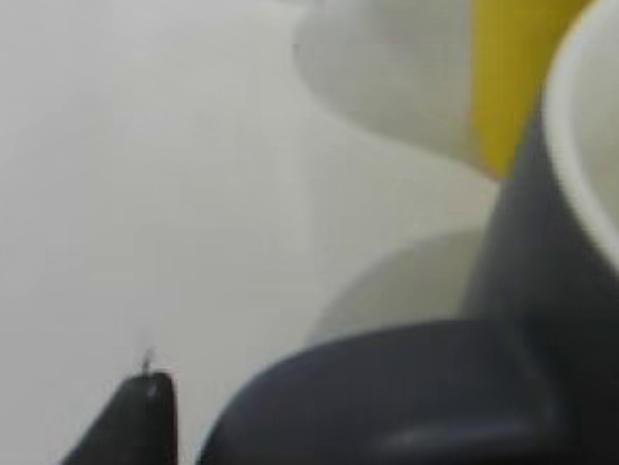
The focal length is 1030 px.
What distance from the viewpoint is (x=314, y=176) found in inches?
8.38

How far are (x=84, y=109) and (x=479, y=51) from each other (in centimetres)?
9.0

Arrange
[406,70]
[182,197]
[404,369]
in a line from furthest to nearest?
[406,70], [182,197], [404,369]

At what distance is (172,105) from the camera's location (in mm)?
232

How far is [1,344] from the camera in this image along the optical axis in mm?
183

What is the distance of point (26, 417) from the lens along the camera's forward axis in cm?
17.2

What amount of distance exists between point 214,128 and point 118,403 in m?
0.124

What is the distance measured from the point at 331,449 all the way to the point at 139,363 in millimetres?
99

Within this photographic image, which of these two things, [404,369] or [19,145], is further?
[19,145]

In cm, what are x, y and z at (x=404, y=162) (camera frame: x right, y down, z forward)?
(2.0, -1.5, 21.6)

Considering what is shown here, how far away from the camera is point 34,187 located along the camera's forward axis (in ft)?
0.697

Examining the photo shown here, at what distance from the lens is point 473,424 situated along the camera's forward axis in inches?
3.41

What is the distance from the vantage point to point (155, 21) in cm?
25.6

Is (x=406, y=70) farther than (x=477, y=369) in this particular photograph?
Yes

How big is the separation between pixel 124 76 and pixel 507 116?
9.2 centimetres

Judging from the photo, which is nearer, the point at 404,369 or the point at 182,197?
the point at 404,369

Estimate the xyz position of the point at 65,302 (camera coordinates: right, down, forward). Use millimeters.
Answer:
(-45, 13, 189)

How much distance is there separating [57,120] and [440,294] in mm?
96

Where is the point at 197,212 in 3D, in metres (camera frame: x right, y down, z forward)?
(-0.023, -0.004, 0.206)

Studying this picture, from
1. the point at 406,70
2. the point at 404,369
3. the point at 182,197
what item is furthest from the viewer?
the point at 406,70

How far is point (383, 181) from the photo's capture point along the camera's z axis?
0.212 m

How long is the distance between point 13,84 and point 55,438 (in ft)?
0.333

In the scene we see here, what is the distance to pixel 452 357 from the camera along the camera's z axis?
90 mm
